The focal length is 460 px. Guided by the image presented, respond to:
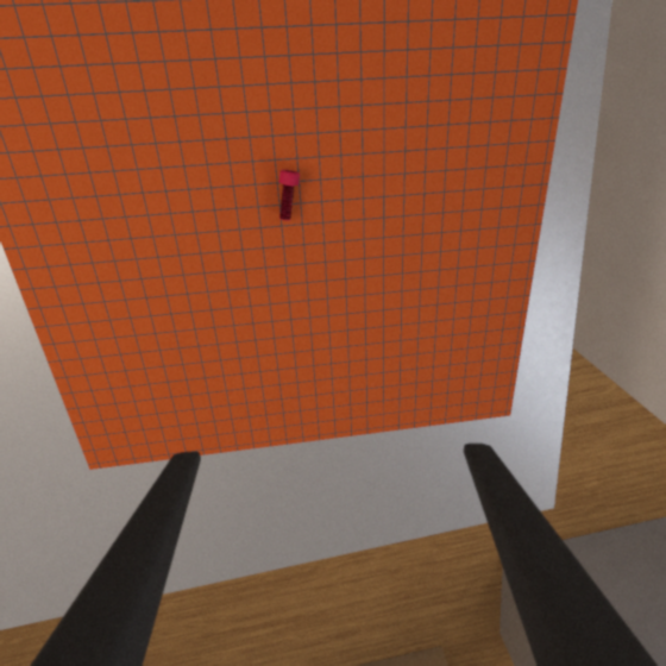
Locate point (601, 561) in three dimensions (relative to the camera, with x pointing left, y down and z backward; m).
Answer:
(-1.029, 0.878, -1.781)

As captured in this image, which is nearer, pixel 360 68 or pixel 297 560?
pixel 360 68

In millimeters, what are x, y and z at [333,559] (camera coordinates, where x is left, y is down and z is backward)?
(-2, 855, -1753)

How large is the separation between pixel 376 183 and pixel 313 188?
52 mm

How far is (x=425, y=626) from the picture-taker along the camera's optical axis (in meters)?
2.038

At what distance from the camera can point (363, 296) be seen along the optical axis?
42.9cm

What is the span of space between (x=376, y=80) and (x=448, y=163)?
88mm

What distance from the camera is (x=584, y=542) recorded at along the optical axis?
1858 mm

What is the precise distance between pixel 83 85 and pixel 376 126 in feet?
0.697

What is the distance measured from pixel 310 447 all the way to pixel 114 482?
209 mm

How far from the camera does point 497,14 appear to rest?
0.340m

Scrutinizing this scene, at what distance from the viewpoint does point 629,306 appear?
74.8cm

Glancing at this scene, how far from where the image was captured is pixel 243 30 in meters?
0.323

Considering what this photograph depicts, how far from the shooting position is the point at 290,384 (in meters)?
0.463

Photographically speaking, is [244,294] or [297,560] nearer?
[244,294]

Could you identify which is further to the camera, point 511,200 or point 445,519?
point 445,519

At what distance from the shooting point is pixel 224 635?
1.876 m

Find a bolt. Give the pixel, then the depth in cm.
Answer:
[288, 192], 36.6 cm
